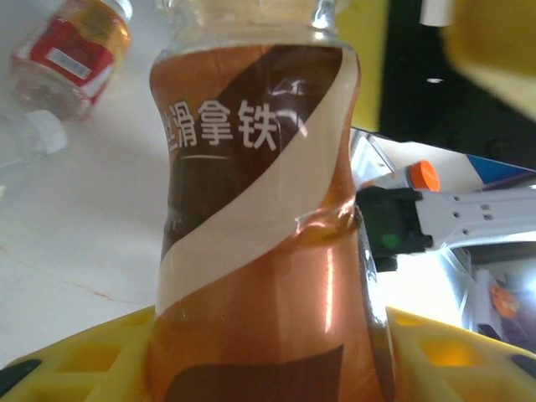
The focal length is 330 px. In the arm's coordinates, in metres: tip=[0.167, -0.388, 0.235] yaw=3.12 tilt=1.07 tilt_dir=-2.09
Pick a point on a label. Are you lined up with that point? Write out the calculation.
Label: at (82, 43)
Where the gripper would land if lowered straight down: (273, 323)
Error right in the image ≈ -0.061 m
Error up in the image ≈ 0.205 m
Image right, in the arm's axes = (cos(yaw), sin(yaw)) = (cos(3.12), sin(3.12)) = (-1.000, 0.022)
Image up, in the arm's axes = (-sin(yaw), cos(yaw)) = (-0.022, -1.000)
Move = error right × image right + error up × image up = -0.061 × (-1.000, 0.022) + 0.205 × (-0.022, -1.000) = (0.056, -0.206) m
Target = tip + move = (0.167, -0.388) + (0.056, -0.206) = (0.223, -0.594) m
Length of the move = √(0.056² + (-0.206)²) = 0.213 m
Lined up (within 0.02 m)? 0.213 ≥ 0.02, so no
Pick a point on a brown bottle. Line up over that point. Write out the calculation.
Brown bottle: at (269, 318)
Where the gripper would land if lowered straight down: (273, 323)
Error right in the image ≈ -0.024 m
Error up in the image ≈ -0.003 m
Image right, in the arm's axes = (cos(yaw), sin(yaw)) = (cos(3.12), sin(3.12)) = (-1.000, 0.022)
Image up, in the arm's axes = (-sin(yaw), cos(yaw)) = (-0.022, -1.000)
Move = error right × image right + error up × image up = -0.024 × (-1.000, 0.022) + (-0.003) × (-0.022, -1.000) = (0.024, 0.002) m
Target = tip + move = (0.167, -0.388) + (0.024, 0.002) = (0.191, -0.386) m
Length of the move = √(0.024² + 0.002²) = 0.024 m
Lined up before the move (within 0.02 m)? 0.024 ≥ 0.02, so no
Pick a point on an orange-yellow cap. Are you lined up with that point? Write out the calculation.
Orange-yellow cap: at (423, 175)
Where the gripper would land if lowered straight down: (273, 323)
Error right in the image ≈ 0.369 m
Error up in the image ≈ 0.222 m
Image right, in the arm's axes = (cos(yaw), sin(yaw)) = (cos(3.12), sin(3.12)) = (-1.000, 0.022)
Image up, in the arm's axes = (-sin(yaw), cos(yaw)) = (-0.022, -1.000)
Move = error right × image right + error up × image up = 0.369 × (-1.000, 0.022) + 0.222 × (-0.022, -1.000) = (-0.374, -0.214) m
Target = tip + move = (0.167, -0.388) + (-0.374, -0.214) = (-0.207, -0.602) m
Length of the move = √((-0.374)² + (-0.214)²) = 0.431 m
Lined up (within 0.02 m)? 0.431 ≥ 0.02, so no
